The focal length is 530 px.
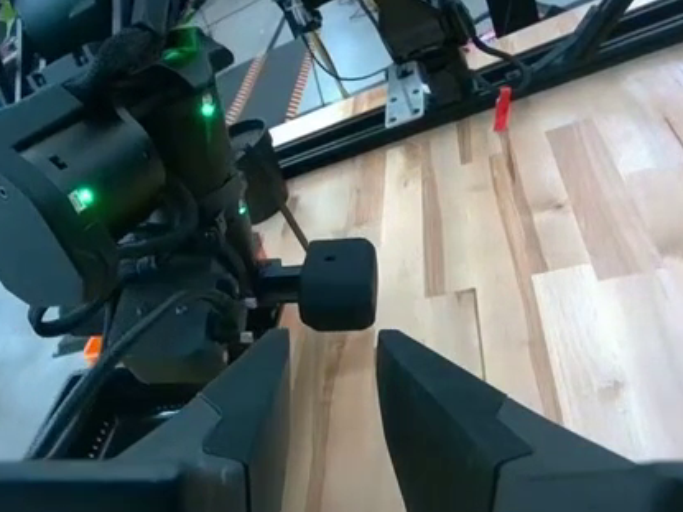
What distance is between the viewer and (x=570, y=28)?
0.691 metres

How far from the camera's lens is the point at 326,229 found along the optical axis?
1.996 feet

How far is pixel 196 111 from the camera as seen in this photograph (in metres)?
0.238

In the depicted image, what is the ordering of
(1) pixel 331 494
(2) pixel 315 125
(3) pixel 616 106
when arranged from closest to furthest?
(1) pixel 331 494 < (3) pixel 616 106 < (2) pixel 315 125

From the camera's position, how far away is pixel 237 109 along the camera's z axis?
3.293 metres

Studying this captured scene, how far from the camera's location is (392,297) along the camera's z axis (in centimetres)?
48.7

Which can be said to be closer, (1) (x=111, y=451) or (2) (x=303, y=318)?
(2) (x=303, y=318)

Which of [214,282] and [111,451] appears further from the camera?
[111,451]

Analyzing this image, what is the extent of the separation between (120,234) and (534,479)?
19.5cm

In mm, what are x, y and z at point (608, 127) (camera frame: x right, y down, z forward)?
(250, -122, 531)

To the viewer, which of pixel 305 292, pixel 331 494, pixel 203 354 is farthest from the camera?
pixel 331 494

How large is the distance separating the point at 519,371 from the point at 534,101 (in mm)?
355

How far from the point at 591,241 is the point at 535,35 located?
39.0cm

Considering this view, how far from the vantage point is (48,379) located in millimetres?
2222

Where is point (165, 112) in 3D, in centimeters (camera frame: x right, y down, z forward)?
(-7.8, -6.4, 23.0)

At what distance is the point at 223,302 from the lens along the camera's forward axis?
24.4cm

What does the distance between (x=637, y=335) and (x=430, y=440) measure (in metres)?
0.342

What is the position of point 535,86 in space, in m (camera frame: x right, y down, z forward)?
(0.218, -0.192, 0.627)

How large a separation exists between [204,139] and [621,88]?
19.10 inches

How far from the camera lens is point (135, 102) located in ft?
0.739

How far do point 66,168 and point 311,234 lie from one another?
434 mm

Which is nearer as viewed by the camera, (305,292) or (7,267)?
(7,267)

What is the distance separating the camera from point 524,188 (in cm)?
52.0
